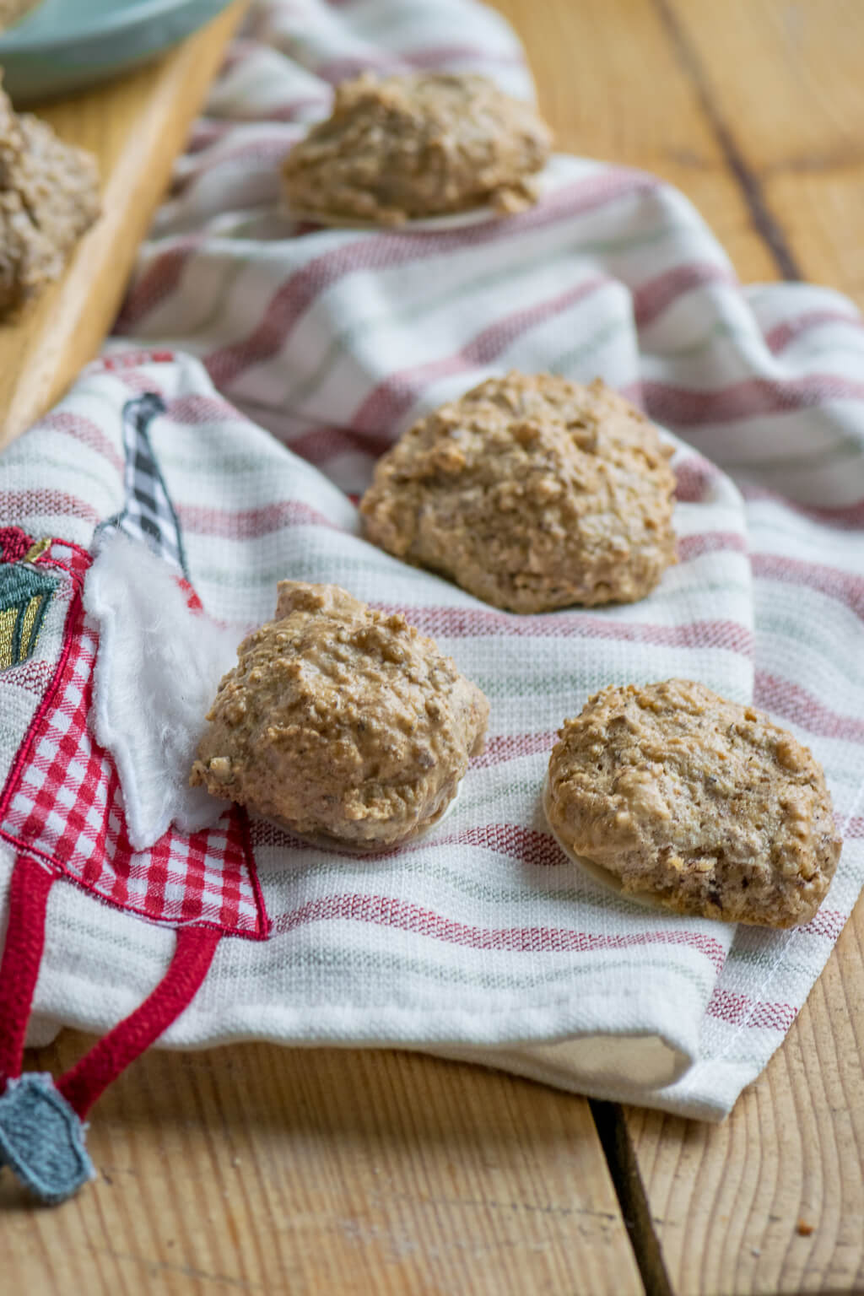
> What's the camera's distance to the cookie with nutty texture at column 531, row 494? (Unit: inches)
13.8 inches
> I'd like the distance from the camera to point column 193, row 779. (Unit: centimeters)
31.1 centimeters
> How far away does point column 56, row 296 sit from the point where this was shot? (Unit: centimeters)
38.7 centimeters
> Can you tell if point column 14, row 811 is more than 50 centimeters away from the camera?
no
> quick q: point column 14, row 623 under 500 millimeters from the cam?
yes
